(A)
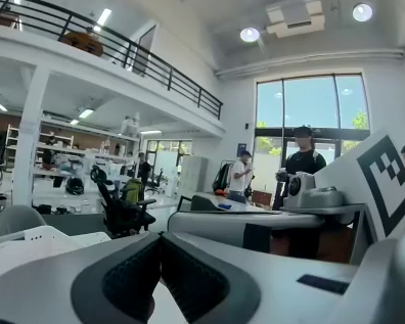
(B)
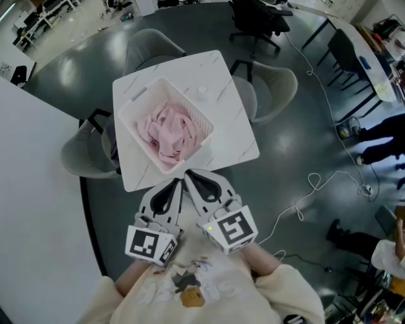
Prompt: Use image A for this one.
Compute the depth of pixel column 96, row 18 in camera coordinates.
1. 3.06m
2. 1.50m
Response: 1. 3.06m

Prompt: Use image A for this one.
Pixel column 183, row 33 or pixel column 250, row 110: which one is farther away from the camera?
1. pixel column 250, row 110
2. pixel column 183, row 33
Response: 1. pixel column 250, row 110

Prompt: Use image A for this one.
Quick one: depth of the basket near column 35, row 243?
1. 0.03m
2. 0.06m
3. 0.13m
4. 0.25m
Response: 4. 0.25m

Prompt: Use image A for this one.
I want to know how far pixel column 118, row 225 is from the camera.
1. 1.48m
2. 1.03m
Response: 1. 1.48m

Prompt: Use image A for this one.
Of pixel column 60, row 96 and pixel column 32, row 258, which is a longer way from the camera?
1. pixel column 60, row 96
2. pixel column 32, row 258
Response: 1. pixel column 60, row 96

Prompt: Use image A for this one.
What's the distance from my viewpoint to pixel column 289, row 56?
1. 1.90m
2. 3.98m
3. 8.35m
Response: 2. 3.98m

